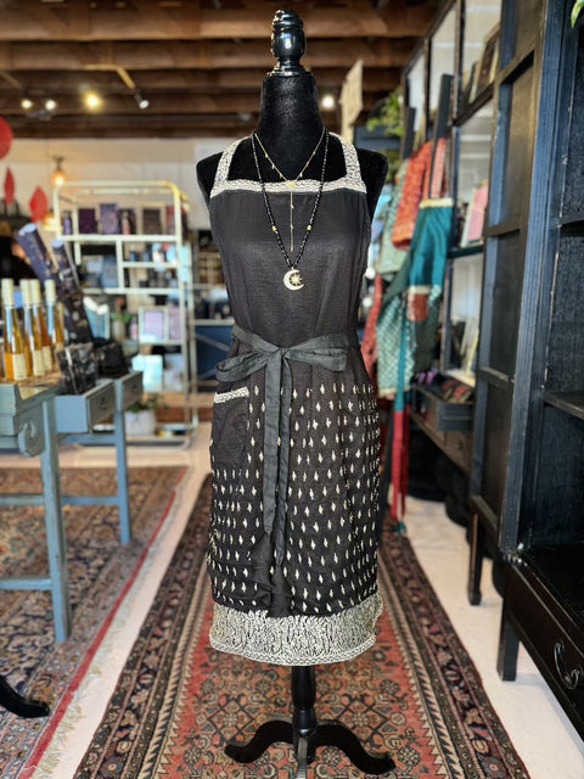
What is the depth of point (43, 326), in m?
2.129
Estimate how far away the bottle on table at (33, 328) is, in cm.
202.7
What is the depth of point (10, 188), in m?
2.923
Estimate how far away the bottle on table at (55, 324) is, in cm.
227.9
